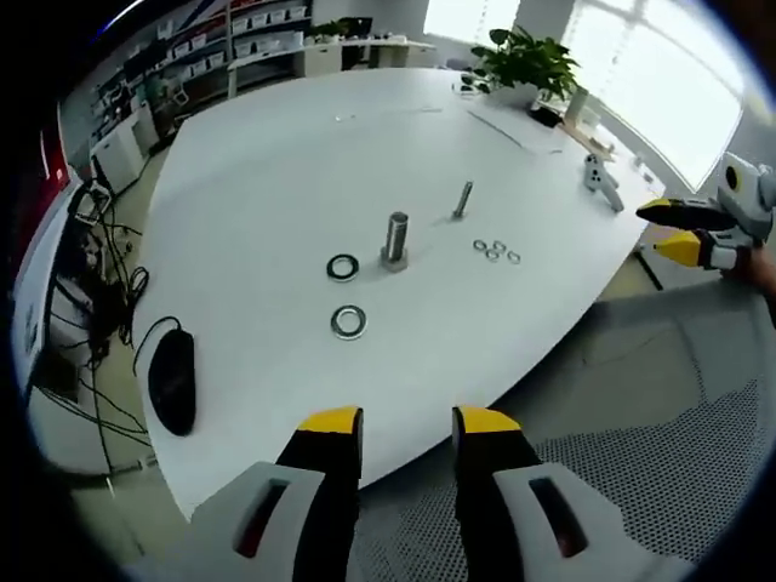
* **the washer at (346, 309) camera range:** 24.9 cm
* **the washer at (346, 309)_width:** 3.5 cm
